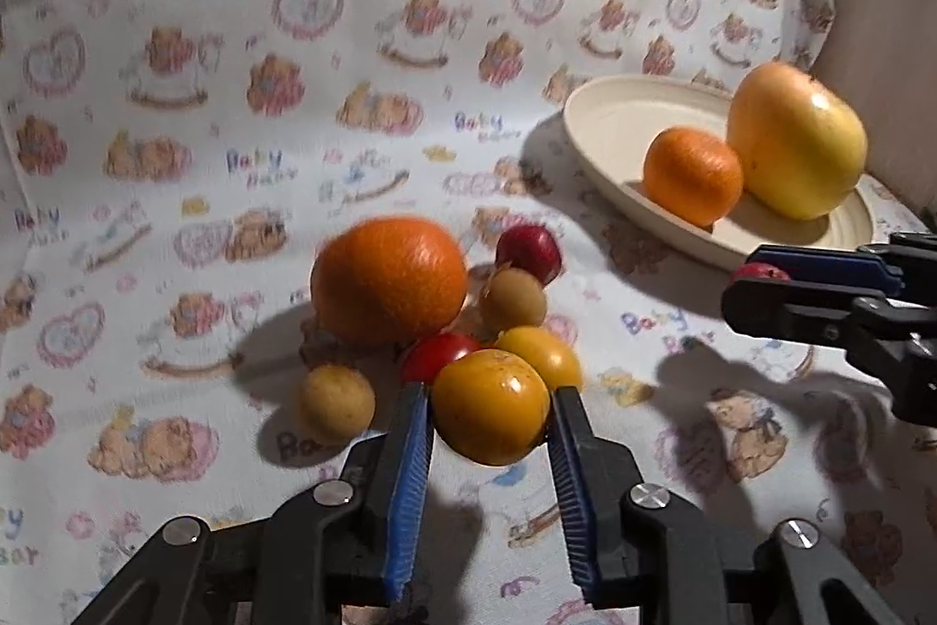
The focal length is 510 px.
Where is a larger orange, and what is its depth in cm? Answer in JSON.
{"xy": [388, 281], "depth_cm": 14.3}
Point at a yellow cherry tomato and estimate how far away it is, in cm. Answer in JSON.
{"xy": [489, 400], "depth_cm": 10.9}
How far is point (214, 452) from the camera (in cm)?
13.6
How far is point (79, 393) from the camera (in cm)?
13.9
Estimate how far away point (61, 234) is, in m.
0.196
